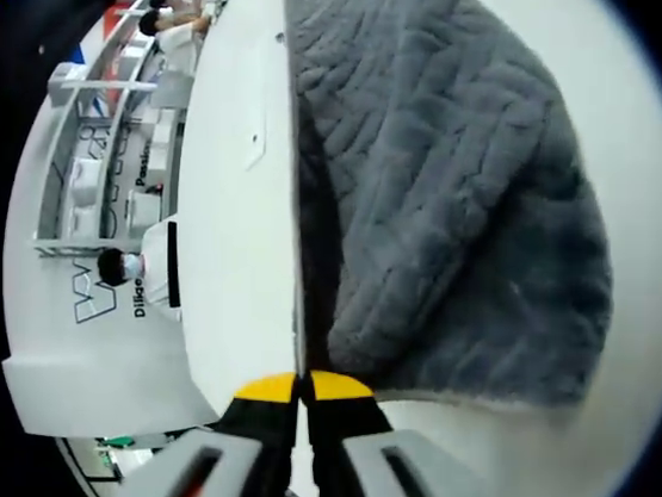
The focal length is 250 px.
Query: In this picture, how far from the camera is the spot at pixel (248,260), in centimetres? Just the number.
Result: 31.0
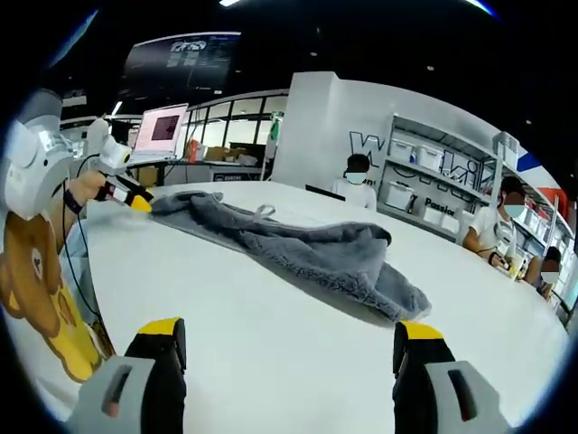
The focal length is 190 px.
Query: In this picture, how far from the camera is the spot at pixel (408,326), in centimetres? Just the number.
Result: 8.4
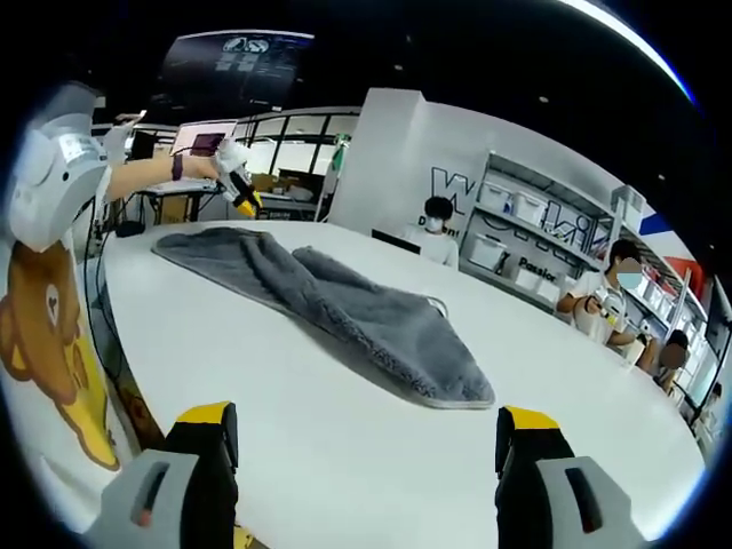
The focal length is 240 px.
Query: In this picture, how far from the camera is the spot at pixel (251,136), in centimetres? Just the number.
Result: 398.8
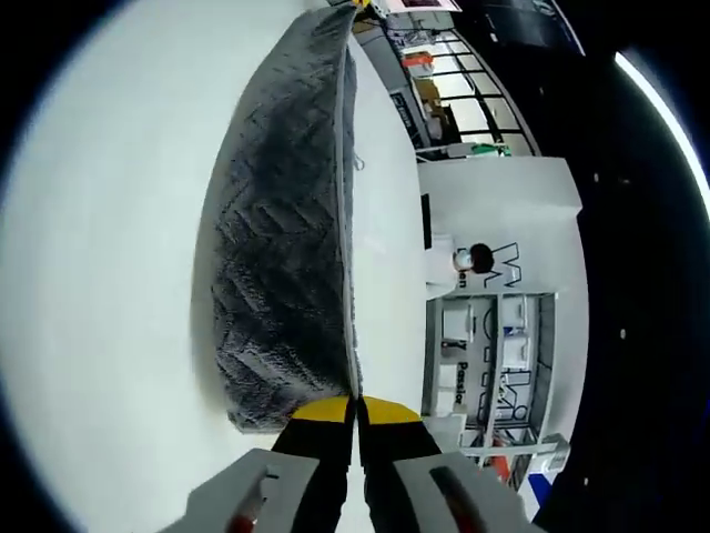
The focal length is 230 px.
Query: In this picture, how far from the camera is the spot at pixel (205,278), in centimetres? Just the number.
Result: 15.2
